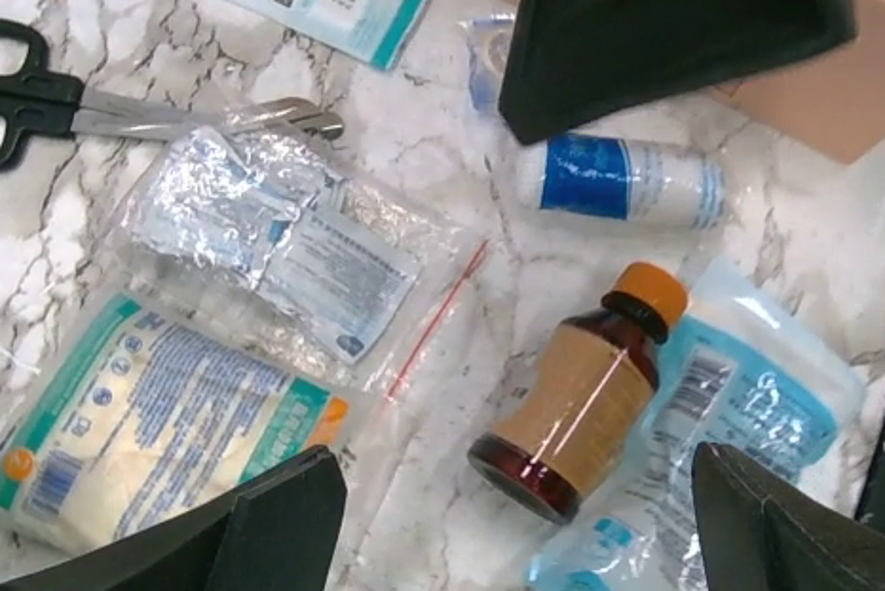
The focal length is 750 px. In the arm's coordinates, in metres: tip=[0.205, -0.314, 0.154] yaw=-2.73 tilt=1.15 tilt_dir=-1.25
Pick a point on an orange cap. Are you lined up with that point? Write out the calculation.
Orange cap: pixel (644, 282)
Going straight down, the gripper lands at: (463, 513)
Error right in the picture ≈ 0.063 m
Error up in the picture ≈ 0.083 m
Picture right, in the arm's axes = (cos(yaw), sin(yaw)) = (cos(-2.73), sin(-2.73)) = (-0.916, -0.400)
Picture up, in the arm's axes = (-sin(yaw), cos(yaw)) = (0.400, -0.916)
Move = error right * picture right + error up * picture up = 0.063 * (-0.916, -0.400) + 0.083 * (0.400, -0.916) = (-0.025, -0.101) m
Goal = tip + move = (0.205, -0.314) + (-0.025, -0.101) = (0.180, -0.415) m
Distance to move = sqrt((-0.025)^2 + (-0.101)^2) = 0.104 m
Lined up (within 0.02 m)? 0.104 >= 0.02, so no
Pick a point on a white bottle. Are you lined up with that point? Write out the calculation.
White bottle: pixel (665, 187)
Going straight down, the gripper lands at: (463, 513)
Error right in the picture ≈ 0.075 m
Error up in the picture ≈ 0.125 m
Picture right, in the arm's axes = (cos(yaw), sin(yaw)) = (cos(-2.73), sin(-2.73)) = (-0.916, -0.400)
Picture up, in the arm's axes = (-sin(yaw), cos(yaw)) = (0.400, -0.916)
Move = error right * picture right + error up * picture up = 0.075 * (-0.916, -0.400) + 0.125 * (0.400, -0.916) = (-0.019, -0.145) m
Goal = tip + move = (0.205, -0.314) + (-0.019, -0.145) = (0.186, -0.459) m
Distance to move = sqrt((-0.019)^2 + (-0.145)^2) = 0.146 m
Lined up (within 0.02 m)? 0.146 >= 0.02, so no
